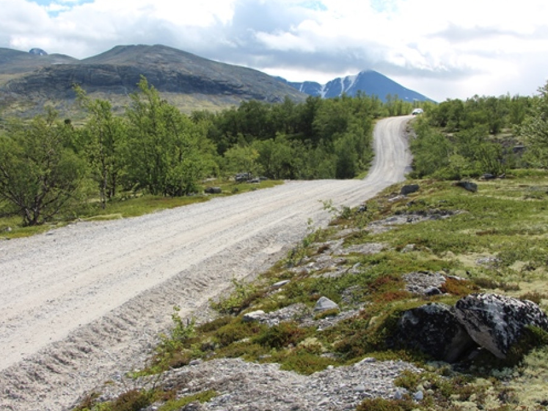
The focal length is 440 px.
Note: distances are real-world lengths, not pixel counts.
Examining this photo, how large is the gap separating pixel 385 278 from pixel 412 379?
733 cm

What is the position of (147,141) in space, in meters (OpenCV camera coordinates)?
(-15.38, -7.79, 53.35)

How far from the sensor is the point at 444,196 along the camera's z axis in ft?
116

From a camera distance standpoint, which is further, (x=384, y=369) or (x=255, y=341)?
(x=255, y=341)

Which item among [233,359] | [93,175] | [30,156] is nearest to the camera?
[233,359]

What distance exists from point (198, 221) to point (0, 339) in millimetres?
20204

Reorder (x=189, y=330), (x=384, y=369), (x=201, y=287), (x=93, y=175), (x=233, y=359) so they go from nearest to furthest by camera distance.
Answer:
(x=384, y=369) → (x=233, y=359) → (x=189, y=330) → (x=201, y=287) → (x=93, y=175)

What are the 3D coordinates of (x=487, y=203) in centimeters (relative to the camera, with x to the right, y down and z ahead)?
(1554, -17, 3183)

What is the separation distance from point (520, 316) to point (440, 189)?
33.8 metres

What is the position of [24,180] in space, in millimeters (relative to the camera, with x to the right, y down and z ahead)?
(-23835, -2385, 41908)

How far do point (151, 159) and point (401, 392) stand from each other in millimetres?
48895

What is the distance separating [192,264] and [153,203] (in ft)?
71.3

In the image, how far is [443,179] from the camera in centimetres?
5145

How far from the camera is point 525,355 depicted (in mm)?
9871

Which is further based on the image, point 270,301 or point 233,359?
point 270,301

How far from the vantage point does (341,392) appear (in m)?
9.69

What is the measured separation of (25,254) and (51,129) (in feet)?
76.2

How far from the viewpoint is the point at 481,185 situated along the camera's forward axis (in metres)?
44.5

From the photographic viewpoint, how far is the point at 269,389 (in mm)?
10228

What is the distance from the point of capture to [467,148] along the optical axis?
7466cm

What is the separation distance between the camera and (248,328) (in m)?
15.4

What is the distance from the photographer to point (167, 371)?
13.2 m

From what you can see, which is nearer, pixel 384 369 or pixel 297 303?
pixel 384 369
